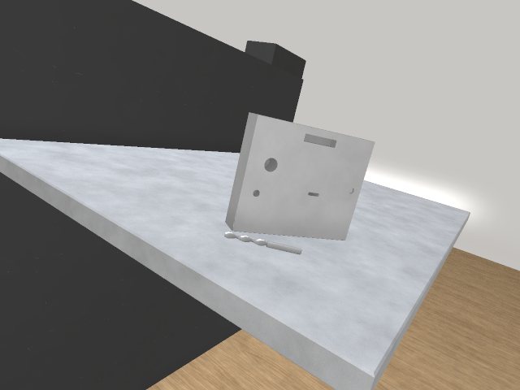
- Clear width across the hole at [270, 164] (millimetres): 19
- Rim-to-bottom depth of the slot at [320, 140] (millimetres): 13
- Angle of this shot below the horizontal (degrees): 13
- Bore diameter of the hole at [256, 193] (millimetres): 10
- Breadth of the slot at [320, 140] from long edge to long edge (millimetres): 10
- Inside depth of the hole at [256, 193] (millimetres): 12
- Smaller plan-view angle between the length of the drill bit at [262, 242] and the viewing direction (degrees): 89
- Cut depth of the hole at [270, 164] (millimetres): 27
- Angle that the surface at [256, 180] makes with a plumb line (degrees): 0
